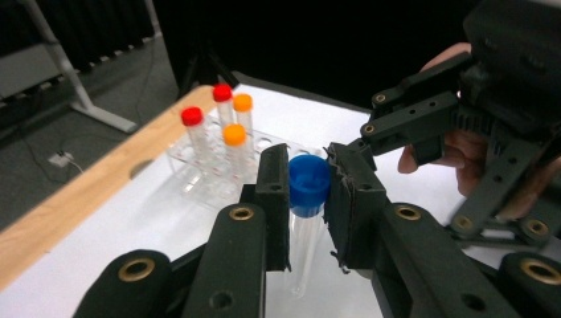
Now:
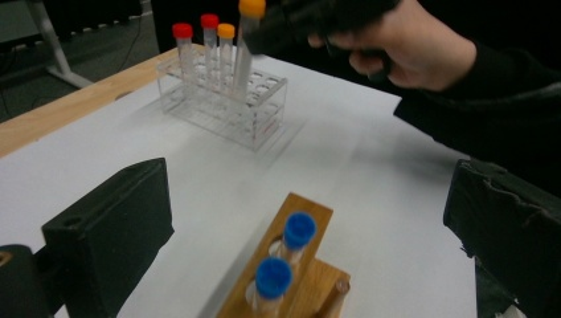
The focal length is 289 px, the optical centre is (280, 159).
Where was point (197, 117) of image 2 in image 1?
[219, 196]
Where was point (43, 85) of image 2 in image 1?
[69, 122]
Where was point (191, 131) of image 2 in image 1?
[213, 218]
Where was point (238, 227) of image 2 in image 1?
out of view
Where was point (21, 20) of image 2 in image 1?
[43, 64]
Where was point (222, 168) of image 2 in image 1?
hidden
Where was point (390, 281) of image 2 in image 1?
out of view
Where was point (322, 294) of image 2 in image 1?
out of view
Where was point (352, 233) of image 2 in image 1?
out of view
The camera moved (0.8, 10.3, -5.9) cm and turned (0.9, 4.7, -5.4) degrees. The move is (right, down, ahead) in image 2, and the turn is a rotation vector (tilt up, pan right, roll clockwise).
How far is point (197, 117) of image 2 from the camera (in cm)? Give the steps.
Same point in image 1: (219, 196)
Lens distortion: small
With the camera's turn undone = (219, 196) rotated by (-0.9, -4.7, 5.4) degrees = (190, 194)
Shift in y = 194 - 117 = 77 px
Pixels from centre = 194 - 159 = 35 px
Depth = (focal length * move down - pixels from centre * move ahead) / shift = (289 * 10.3 - 35 * (-5.9)) / 77 = (2976.7 - (-206.5)) / 77 = 3183.2 / 77 = 41.3 cm
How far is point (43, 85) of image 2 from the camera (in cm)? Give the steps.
Same point in image 1: (69, 122)
Lens distortion: small
With the camera's turn undone = (69, 122) rotated by (-0.9, -4.7, 5.4) degrees = (36, 102)
Shift in y = 102 - 85 = 17 px
Pixels from centre = 102 - 159 = -57 px
Depth = (focal length * move down - pixels from centre * move ahead) / shift = (289 * 10.3 - (-57) * (-5.9)) / 17 = (2976.7 - 336.3) / 17 = 2640.4 / 17 = 155.3 cm
